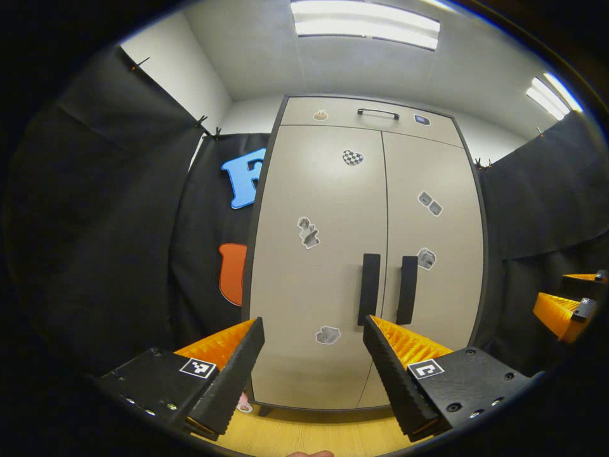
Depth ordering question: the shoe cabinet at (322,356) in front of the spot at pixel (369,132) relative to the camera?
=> Yes.
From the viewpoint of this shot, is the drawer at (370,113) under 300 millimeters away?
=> No.
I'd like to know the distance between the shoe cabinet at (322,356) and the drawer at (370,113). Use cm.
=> 66.0 centimeters.
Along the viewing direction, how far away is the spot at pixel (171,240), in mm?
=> 761 millimeters.
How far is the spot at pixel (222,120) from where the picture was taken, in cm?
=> 155.5 centimeters.
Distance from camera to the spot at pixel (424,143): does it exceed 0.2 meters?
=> Yes.
